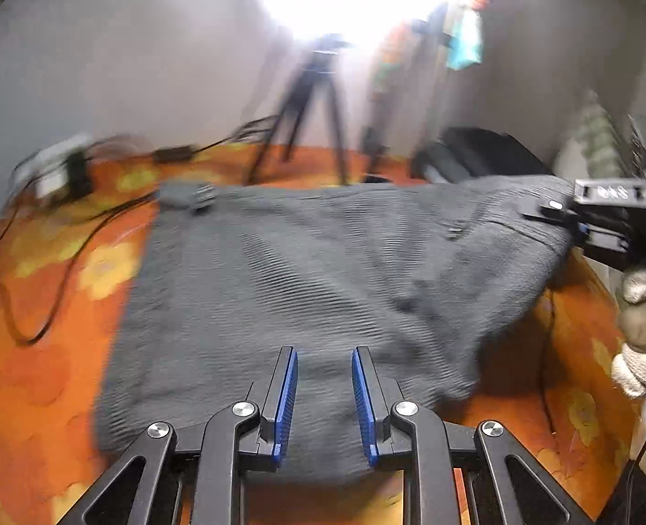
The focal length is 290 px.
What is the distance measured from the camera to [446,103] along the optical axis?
45.3 cm

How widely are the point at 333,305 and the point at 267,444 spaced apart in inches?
5.33

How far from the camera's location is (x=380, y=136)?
0.395 meters

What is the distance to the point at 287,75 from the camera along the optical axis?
374mm

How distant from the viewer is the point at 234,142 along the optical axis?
1.432 ft

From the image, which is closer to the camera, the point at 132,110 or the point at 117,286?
the point at 117,286

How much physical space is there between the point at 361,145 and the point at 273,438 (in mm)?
506

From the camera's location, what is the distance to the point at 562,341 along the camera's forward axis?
0.819 feet

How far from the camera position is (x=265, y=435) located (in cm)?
6.9

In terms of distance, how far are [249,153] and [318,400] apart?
38.2cm

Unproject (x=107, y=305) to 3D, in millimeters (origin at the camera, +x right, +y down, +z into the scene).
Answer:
(-180, 32, 185)

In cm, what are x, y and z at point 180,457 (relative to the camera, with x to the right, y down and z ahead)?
(-4.0, 5.3, 5.7)

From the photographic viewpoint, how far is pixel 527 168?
15.07 inches

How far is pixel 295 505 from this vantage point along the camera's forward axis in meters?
0.116

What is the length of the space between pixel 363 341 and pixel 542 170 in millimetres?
476

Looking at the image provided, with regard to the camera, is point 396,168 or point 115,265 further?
point 396,168
